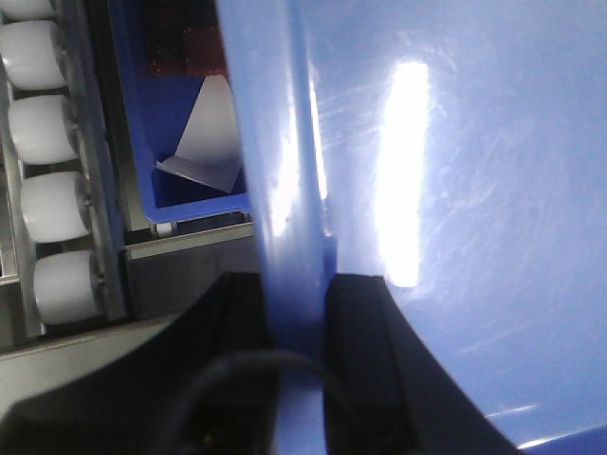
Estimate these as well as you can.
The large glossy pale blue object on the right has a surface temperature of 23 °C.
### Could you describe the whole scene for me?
A large, shiny, pale blue surface with a bright streak of reflected light fills the right side, with a curved blue edge running down the middle. To the left are a darker blue container with a white piece inside and a column of white rounded objects in a narrow holder. Dark, blurry gripper parts are in the foreground at the bottom.

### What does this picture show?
It shows a close-up view of a dark gripper in front of a large glossy blue object, with a blue container and a row of white rounded objects to the left.

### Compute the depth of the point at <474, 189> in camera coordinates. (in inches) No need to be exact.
6

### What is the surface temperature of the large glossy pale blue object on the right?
Its surface temperature is 23 °C.

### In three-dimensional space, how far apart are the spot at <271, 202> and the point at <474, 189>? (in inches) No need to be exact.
3

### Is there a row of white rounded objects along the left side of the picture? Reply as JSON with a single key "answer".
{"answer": "yes"}

